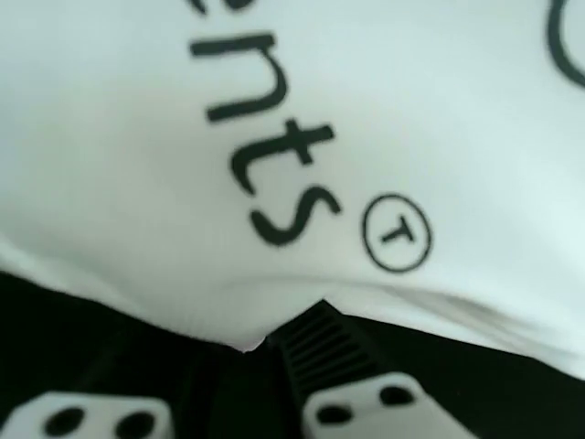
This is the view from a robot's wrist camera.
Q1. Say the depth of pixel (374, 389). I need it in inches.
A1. Around 3.7 in.

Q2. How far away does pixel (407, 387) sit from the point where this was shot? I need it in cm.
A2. Around 9.3 cm.

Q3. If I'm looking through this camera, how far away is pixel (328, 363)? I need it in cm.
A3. Around 10.4 cm.

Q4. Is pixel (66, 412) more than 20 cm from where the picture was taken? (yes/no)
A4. No.

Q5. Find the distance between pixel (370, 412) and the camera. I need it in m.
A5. Around 0.087 m.

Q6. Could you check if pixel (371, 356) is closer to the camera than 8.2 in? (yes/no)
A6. Yes.

